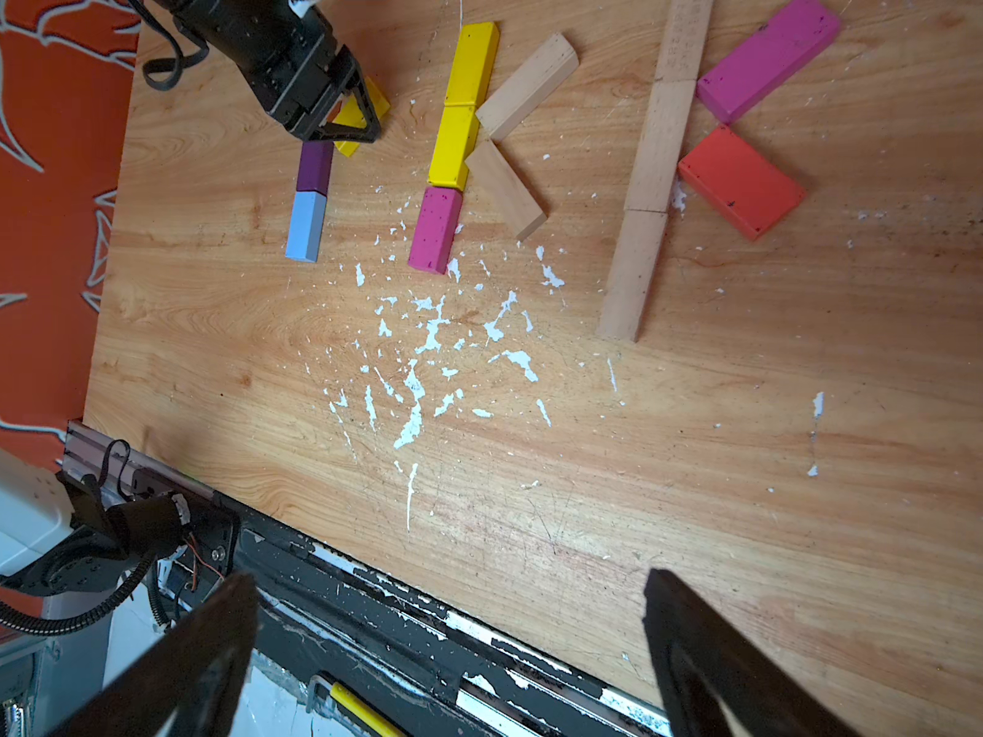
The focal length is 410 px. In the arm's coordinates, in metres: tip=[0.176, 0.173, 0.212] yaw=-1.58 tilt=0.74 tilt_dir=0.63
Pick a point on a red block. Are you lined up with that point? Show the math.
Red block: at (749, 190)
Going straight down, the gripper lands at: (601, 475)
Gap right in the picture ≈ 0.087 m
Gap up in the picture ≈ 0.155 m
Picture right, in the arm's axes = (cos(yaw), sin(yaw)) = (cos(-1.58), sin(-1.58)) = (-0.009, -1.000)
Picture up, in the arm's axes = (-sin(yaw), cos(yaw)) = (1.000, -0.009)
Move = gap right × picture right + gap up × picture up = 0.087 × (-0.009, -1.000) + 0.155 × (1.000, -0.009) = (0.154, -0.088) m
Goal = tip + move = (0.176, 0.173) + (0.154, -0.088) = (0.330, 0.085) m
Length of the move = √(0.154² + (-0.088)²) = 0.177 m
Lined up (within 0.02 m)? 0.177 ≥ 0.02, so no
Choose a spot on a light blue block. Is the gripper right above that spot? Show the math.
Light blue block: at (306, 223)
Going straight down, the gripper lands at: (601, 475)
Gap right in the picture ≈ -0.260 m
Gap up in the picture ≈ 0.204 m
Picture right, in the arm's axes = (cos(yaw), sin(yaw)) = (cos(-1.58), sin(-1.58)) = (-0.009, -1.000)
Picture up, in the arm's axes = (-sin(yaw), cos(yaw)) = (1.000, -0.009)
Move = gap right × picture right + gap up × picture up = -0.260 × (-0.009, -1.000) + 0.204 × (1.000, -0.009) = (0.206, 0.258) m
Goal = tip + move = (0.176, 0.173) + (0.206, 0.258) = (0.382, 0.431) m
Length of the move = √(0.206² + 0.258²) = 0.330 m
Lined up (within 0.02 m)? 0.330 ≥ 0.02, so no
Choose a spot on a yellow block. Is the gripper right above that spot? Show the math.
Yellow block: at (458, 121)
Going straight down, the gripper lands at: (601, 475)
Gap right in the picture ≈ -0.096 m
Gap up in the picture ≈ 0.250 m
Picture right, in the arm's axes = (cos(yaw), sin(yaw)) = (cos(-1.58), sin(-1.58)) = (-0.009, -1.000)
Picture up, in the arm's axes = (-sin(yaw), cos(yaw)) = (1.000, -0.009)
Move = gap right × picture right + gap up × picture up = -0.096 × (-0.009, -1.000) + 0.250 × (1.000, -0.009) = (0.251, 0.094) m
Goal = tip + move = (0.176, 0.173) + (0.251, 0.094) = (0.427, 0.267) m
Length of the move = √(0.251² + 0.094²) = 0.268 m
Lined up (within 0.02 m)? 0.268 ≥ 0.02, so no
